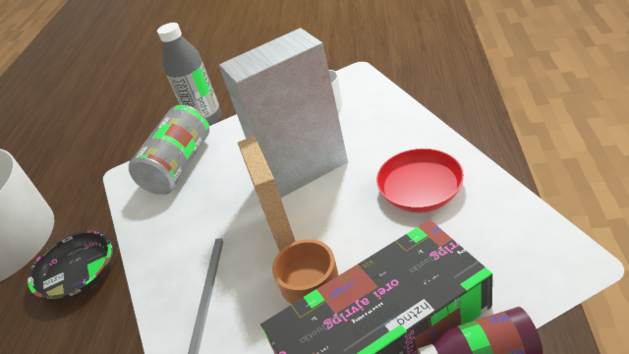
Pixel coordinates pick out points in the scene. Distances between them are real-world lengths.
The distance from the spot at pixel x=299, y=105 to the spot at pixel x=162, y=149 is 0.205 meters.
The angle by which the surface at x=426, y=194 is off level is 0°.
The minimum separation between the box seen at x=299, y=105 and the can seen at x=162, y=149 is 0.101 meters.
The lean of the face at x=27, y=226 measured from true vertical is 1°.
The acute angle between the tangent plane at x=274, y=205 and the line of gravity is 0°.
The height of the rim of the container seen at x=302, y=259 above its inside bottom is 0.023 meters.
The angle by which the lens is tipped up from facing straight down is 49°.
